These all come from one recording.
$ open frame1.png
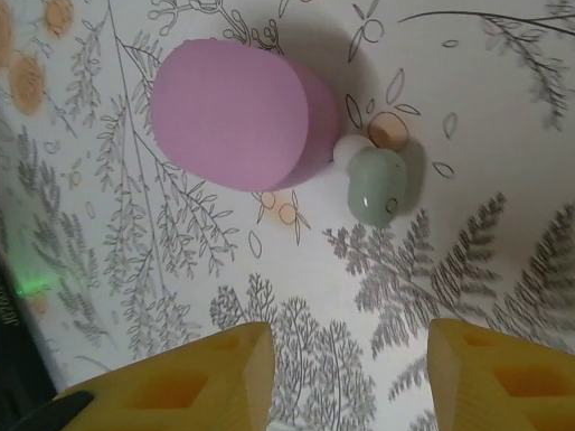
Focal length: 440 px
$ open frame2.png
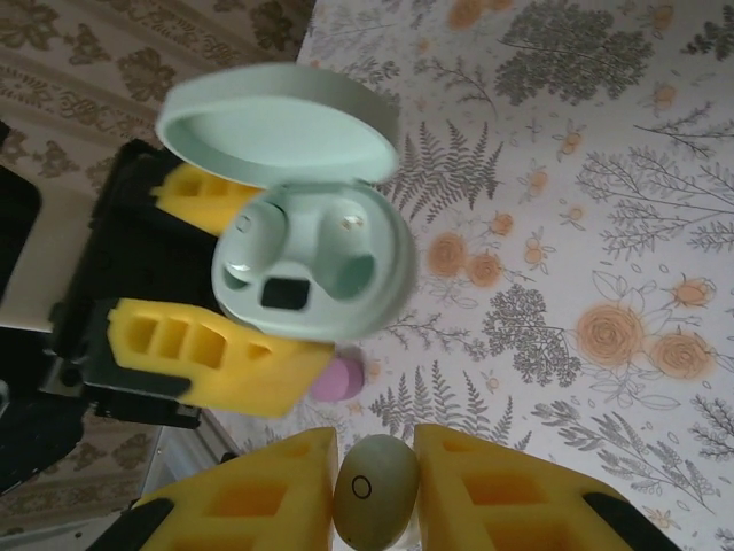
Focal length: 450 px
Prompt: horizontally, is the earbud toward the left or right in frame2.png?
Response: left

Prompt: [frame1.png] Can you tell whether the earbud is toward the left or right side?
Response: right

